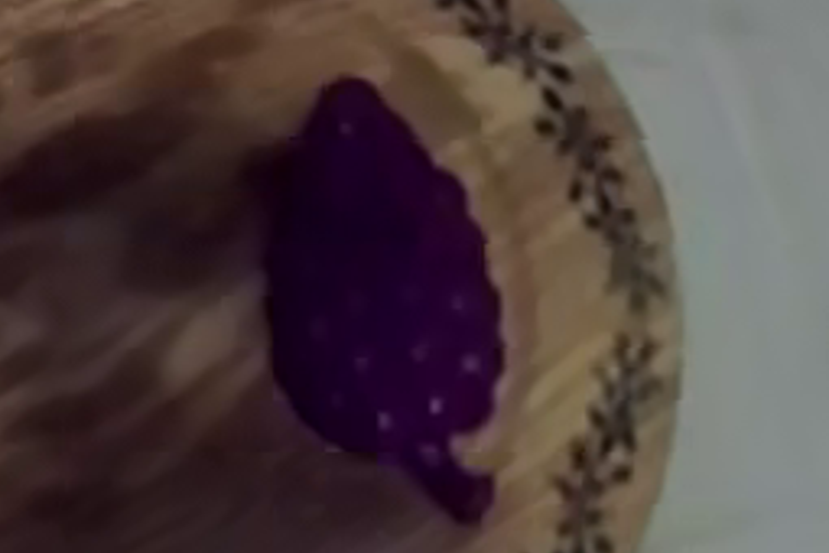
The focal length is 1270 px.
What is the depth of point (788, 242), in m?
0.427
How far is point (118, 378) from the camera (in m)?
0.336
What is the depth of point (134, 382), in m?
0.339
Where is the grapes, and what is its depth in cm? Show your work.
Location: (381, 310)
Edges: (267, 310), (498, 294)
Span in the image = sqrt((498 - 267)^2 + (310 - 294)^2) = 232 px
True span: about 6.3 cm
Depth = focal length * true span / span in the image = 1270 * 6.3 / 232 = 34.5 cm
